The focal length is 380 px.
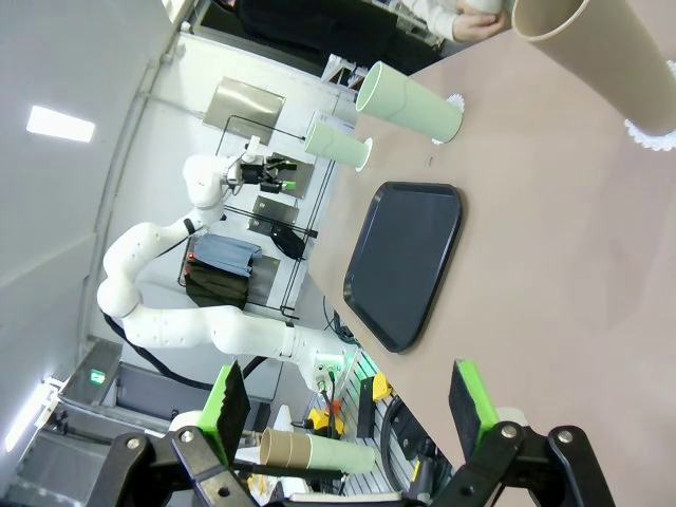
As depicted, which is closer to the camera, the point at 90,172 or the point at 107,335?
the point at 90,172

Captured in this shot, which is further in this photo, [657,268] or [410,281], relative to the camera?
[410,281]

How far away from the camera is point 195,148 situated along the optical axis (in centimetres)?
396.6

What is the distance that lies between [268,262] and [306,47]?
2.596 m

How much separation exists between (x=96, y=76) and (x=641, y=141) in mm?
3302

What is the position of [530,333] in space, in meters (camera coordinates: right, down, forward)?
(0.185, 0.069, 0.343)

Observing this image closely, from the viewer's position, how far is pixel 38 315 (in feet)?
8.471

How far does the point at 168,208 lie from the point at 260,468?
3.911 meters

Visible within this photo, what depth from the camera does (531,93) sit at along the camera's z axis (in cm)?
41.9

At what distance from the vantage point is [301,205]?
14.477 feet

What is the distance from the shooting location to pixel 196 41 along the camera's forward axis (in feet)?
12.131

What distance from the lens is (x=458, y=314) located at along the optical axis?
18.15 inches

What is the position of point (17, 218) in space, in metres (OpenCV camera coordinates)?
(-2.214, -0.310, 1.920)

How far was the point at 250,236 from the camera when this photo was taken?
4.321 meters

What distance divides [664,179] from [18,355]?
3.704 meters

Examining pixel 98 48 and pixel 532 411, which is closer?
pixel 532 411

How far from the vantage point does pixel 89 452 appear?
287.0 centimetres

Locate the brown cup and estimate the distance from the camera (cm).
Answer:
(601, 54), 18.7 cm
